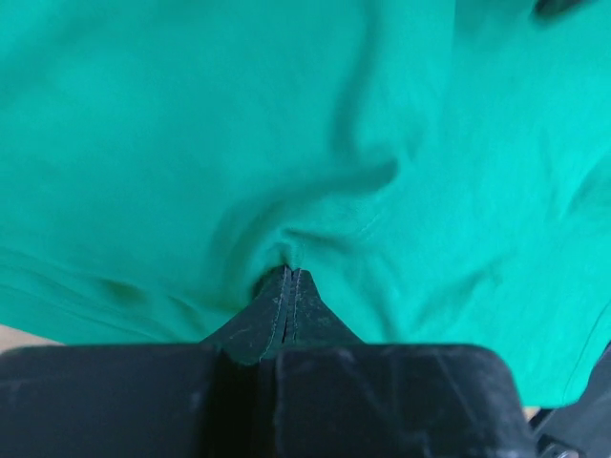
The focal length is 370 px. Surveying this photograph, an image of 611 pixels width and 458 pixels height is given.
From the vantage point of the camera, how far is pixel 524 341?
251 mm

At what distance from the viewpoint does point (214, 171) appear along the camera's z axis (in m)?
0.15

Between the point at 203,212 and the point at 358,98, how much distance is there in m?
0.08

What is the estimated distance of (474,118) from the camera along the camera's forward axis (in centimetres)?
17.7

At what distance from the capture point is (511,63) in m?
0.17

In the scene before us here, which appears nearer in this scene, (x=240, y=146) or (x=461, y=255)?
(x=240, y=146)

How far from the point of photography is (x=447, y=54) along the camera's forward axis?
0.16 metres

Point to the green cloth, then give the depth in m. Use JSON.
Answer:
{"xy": [191, 143], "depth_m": 0.142}

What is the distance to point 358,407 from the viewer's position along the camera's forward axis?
0.100ft

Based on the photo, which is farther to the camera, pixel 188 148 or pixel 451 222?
pixel 451 222

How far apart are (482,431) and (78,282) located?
0.16 metres

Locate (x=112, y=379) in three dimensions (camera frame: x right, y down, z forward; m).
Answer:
(-0.017, 0.013, 0.032)

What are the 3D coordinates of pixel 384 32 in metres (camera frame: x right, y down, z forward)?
(0.030, -0.081, 0.148)

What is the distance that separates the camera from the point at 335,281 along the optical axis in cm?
18.4

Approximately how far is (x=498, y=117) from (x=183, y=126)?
0.15m

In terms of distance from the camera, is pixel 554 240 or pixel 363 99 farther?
pixel 554 240

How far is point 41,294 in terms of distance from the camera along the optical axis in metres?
0.15

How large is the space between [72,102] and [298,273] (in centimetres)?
9.7
